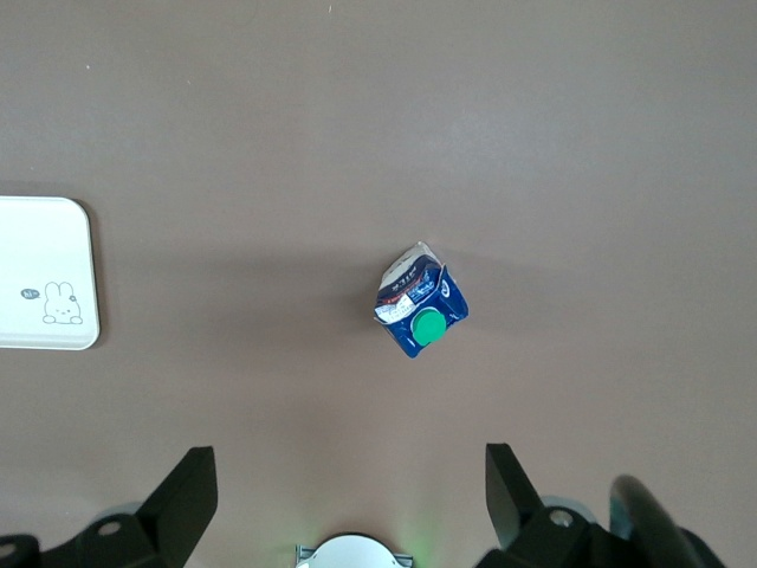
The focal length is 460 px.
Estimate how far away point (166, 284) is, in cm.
65.2
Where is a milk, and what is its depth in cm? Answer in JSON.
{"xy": [419, 314], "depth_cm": 43.5}
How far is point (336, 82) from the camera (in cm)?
58.7
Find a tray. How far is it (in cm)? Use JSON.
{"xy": [47, 289], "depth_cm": 65.6}
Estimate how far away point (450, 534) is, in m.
0.715
